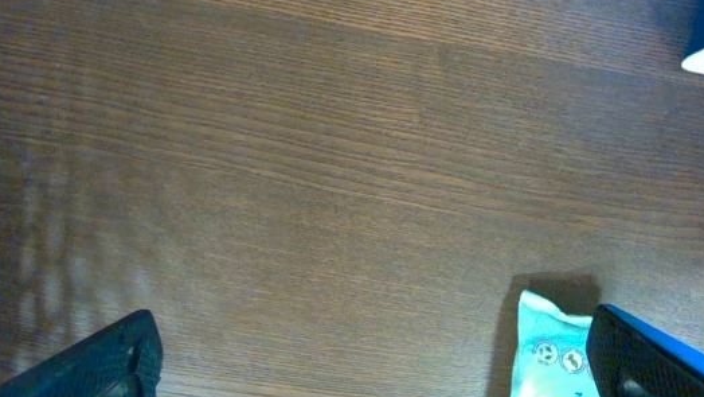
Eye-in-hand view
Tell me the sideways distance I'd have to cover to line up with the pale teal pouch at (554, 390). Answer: 11.0 cm right
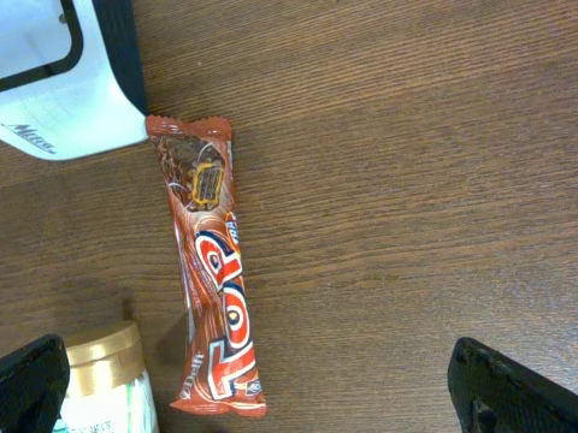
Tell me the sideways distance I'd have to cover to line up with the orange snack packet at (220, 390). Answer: 1.9 cm left
